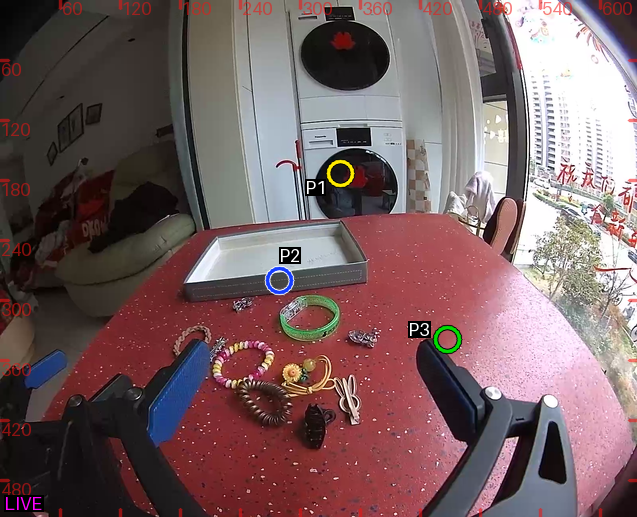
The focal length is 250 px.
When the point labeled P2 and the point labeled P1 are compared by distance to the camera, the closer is the point labeled P2.
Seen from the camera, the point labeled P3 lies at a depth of 9.9 inches.
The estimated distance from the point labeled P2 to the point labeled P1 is 45.7 inches.
